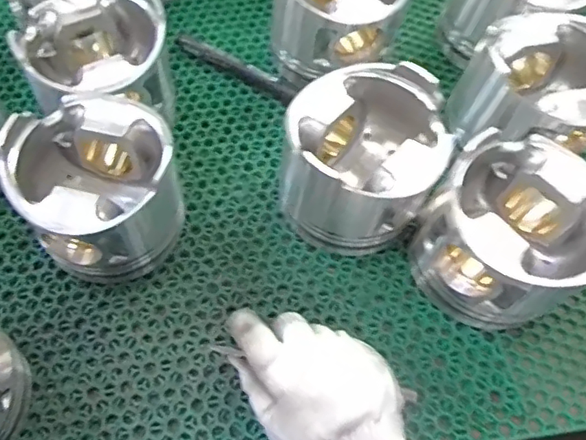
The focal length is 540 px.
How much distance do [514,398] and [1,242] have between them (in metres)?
0.399

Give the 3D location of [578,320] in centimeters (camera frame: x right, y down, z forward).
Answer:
(21.3, 7.6, 43.2)

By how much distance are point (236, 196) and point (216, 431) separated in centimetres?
18.5

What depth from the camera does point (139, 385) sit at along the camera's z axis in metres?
0.370

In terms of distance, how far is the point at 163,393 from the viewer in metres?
0.370

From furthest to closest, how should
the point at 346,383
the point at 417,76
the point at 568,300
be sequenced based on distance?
1. the point at 568,300
2. the point at 417,76
3. the point at 346,383

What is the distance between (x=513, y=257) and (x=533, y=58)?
221 millimetres

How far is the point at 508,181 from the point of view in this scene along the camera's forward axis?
40.8 centimetres

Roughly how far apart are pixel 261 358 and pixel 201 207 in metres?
0.153

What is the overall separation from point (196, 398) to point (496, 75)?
329 millimetres

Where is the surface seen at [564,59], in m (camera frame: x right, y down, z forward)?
(0.217, -0.129, 0.469)

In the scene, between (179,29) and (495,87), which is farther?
(179,29)

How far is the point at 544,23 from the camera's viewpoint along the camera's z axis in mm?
451

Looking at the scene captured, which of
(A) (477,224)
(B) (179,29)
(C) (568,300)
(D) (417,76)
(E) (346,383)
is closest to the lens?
(E) (346,383)

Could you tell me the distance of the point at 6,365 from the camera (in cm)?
32.9

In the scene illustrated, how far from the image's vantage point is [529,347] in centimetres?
41.6

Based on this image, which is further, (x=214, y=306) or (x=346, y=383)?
(x=214, y=306)

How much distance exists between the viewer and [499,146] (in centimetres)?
39.9

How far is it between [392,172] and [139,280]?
202mm

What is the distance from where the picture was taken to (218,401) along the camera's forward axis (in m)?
0.372

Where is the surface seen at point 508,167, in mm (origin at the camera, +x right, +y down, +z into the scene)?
(152, -37, 406)

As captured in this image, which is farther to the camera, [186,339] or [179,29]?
[179,29]

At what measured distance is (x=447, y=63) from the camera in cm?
54.4
